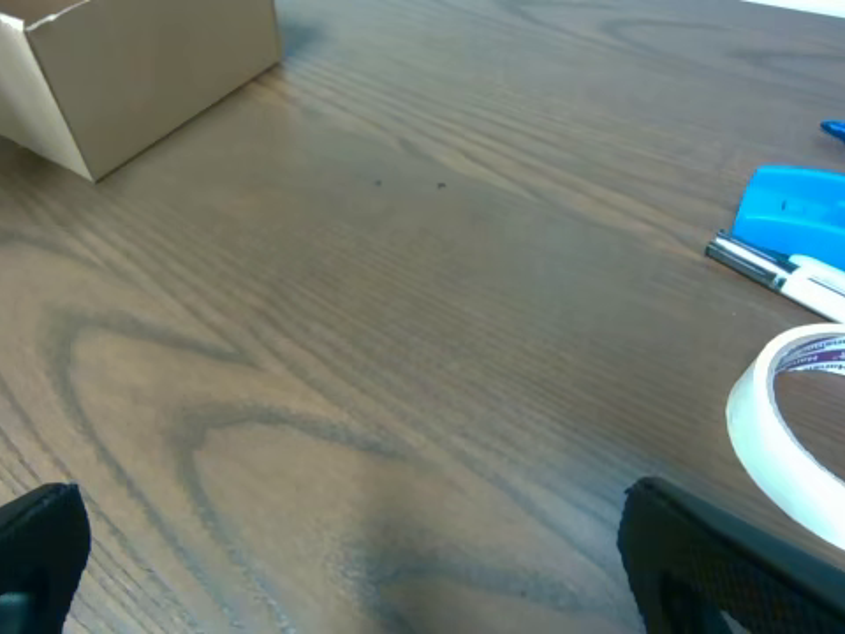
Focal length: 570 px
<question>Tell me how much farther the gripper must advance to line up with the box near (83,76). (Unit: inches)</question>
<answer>It's 11.0 in.</answer>
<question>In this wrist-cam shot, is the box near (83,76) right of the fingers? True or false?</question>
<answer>False</answer>
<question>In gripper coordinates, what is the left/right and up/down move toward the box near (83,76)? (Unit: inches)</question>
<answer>Go 6.0 in left and 2.4 in up.</answer>
